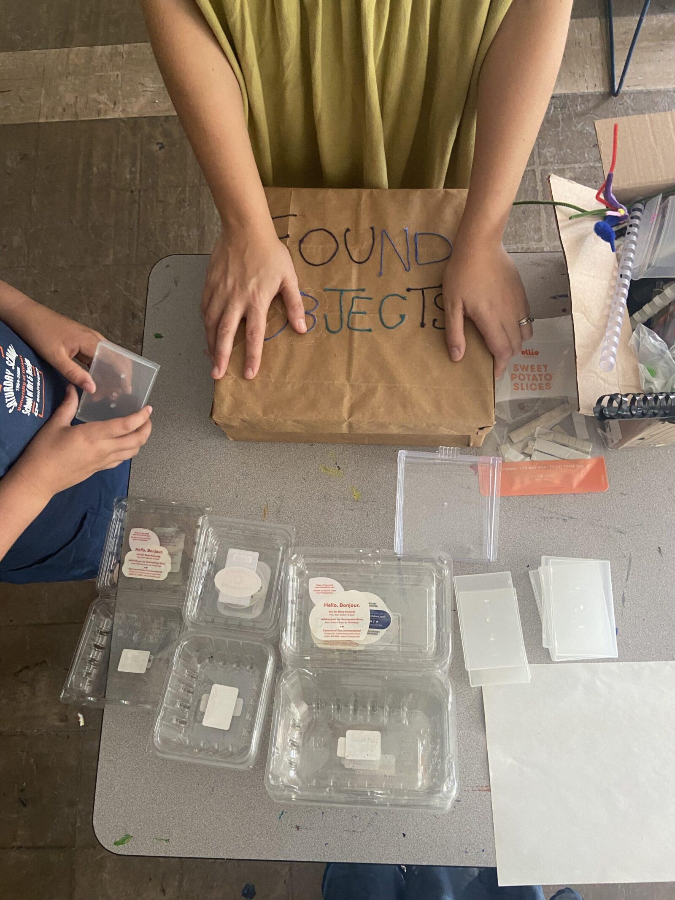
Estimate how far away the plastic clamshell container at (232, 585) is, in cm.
91.6
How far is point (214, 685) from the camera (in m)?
0.88
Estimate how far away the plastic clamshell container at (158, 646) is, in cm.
92.3
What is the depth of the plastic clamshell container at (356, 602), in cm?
89.7
